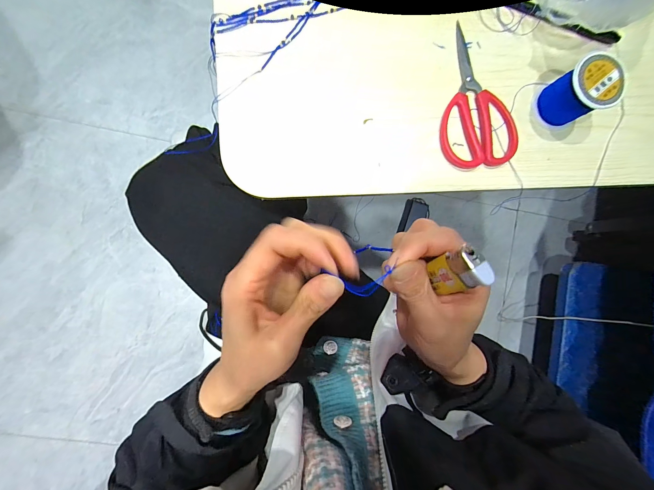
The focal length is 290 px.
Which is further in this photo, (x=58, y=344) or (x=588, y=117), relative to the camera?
(x=58, y=344)

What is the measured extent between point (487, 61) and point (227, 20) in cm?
29.2

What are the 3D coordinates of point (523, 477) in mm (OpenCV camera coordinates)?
(134, 159, 200)

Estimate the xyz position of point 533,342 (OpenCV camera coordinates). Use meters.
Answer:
(0.609, 0.286, 0.860)

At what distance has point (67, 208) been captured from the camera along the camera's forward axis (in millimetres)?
741

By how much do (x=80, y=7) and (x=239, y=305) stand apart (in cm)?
104.6

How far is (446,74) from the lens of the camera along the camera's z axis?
330mm

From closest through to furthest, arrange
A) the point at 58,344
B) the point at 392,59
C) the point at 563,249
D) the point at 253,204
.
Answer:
the point at 392,59 < the point at 253,204 < the point at 58,344 < the point at 563,249

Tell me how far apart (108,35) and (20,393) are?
3.153 feet

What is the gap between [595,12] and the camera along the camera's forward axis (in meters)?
0.277

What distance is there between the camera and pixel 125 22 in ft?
2.495

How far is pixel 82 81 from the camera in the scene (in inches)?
29.69

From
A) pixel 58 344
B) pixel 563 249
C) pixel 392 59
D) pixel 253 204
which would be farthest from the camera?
pixel 563 249

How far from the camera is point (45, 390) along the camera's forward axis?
0.777 m

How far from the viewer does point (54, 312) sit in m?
0.767

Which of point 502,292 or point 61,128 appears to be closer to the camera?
point 61,128

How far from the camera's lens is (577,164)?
0.345 metres

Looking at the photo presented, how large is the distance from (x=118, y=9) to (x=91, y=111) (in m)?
0.275

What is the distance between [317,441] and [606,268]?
0.871m

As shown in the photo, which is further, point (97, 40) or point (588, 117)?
point (97, 40)

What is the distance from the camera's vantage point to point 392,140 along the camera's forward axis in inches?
12.66

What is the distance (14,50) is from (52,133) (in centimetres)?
22.3

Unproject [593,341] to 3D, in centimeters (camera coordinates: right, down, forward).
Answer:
(65.6, 23.8, 71.8)
